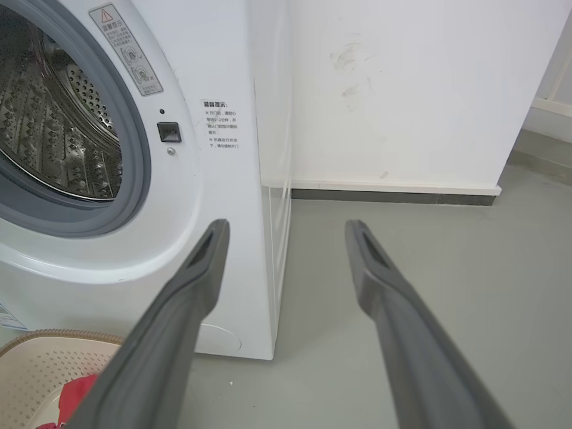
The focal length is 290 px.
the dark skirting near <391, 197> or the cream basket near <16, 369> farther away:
dark skirting
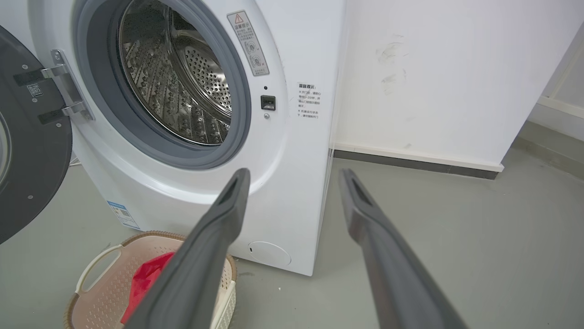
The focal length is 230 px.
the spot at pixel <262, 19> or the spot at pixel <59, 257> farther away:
spot at pixel <59, 257>
